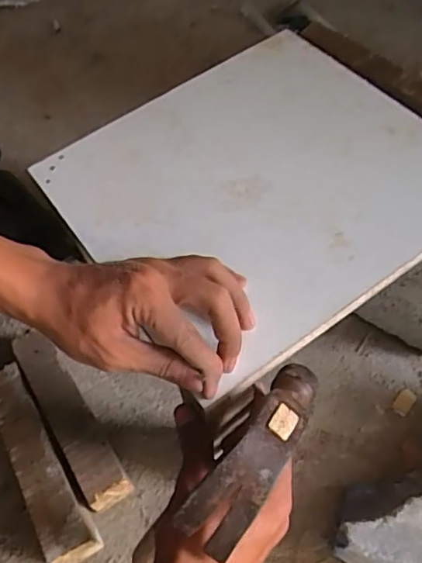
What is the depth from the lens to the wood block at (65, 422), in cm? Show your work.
Opposite edges: (27, 334), (114, 504)
Real span across the line of sight ≈ 19.3 cm
Span in pixels = sqrt((114 - 27)^2 + (504 - 334)^2) = 191 px
Focal length ≈ 540 px
Depth = focal length * real span / span in pixels = 540 * 19.3 / 191 = 54.6 cm
